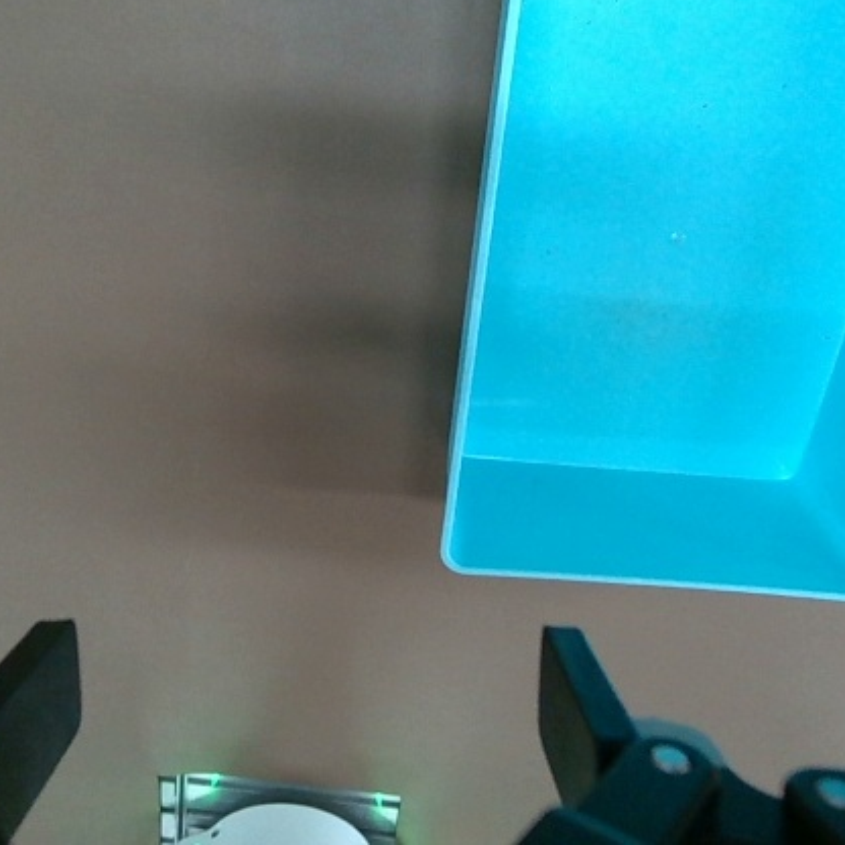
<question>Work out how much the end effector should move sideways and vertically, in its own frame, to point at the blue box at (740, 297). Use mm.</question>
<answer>right by 229, up by 62</answer>
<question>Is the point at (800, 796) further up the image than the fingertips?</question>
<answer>no</answer>
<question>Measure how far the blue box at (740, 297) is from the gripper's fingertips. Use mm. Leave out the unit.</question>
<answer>379</answer>
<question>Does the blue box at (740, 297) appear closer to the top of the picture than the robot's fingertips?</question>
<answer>yes</answer>
